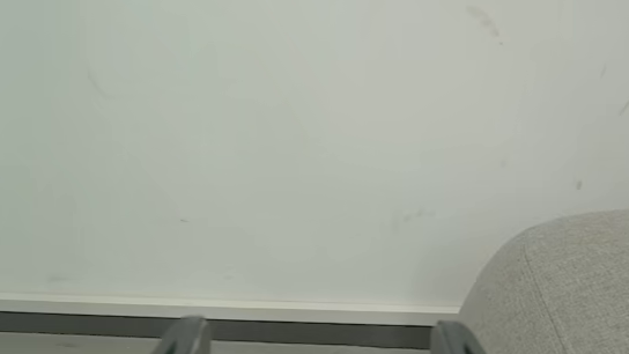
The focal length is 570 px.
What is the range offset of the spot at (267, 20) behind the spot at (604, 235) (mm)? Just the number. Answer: 249
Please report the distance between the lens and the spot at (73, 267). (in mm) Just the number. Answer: 792
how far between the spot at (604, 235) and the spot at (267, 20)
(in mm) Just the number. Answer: 404
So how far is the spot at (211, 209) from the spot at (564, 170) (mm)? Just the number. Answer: 429
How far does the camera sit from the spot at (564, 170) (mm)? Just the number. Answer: 662
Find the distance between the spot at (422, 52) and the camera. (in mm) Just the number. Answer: 631
